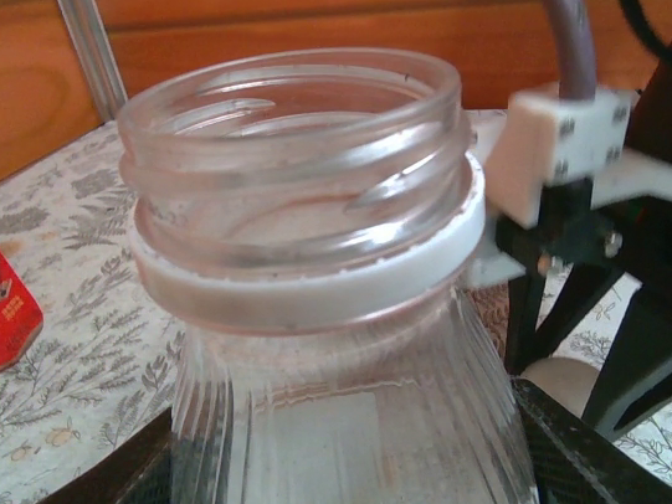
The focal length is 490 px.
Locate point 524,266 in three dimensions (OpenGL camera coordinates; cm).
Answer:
(4.7, -0.4, -11.8)

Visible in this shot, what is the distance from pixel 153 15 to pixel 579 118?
0.748 metres

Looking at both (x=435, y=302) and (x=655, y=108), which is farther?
(x=655, y=108)

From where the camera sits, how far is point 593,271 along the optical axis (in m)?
0.204

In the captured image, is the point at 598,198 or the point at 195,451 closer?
the point at 195,451

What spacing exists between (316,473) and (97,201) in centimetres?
50.6

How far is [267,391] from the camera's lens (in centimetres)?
7.3

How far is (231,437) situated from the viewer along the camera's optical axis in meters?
0.074

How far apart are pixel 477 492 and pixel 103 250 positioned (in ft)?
1.361

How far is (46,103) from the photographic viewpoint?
0.688 m

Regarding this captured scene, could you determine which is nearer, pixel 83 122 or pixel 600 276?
pixel 600 276

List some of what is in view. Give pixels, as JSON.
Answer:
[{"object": "clear bottle", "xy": [333, 375]}]

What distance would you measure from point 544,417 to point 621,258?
8.6 cm

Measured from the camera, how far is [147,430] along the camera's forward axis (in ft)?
0.264

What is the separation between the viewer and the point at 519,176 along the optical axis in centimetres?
10.6

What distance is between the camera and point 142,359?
305 millimetres

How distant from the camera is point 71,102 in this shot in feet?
2.398

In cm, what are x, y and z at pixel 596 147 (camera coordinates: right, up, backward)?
(5.5, 2.2, -9.9)
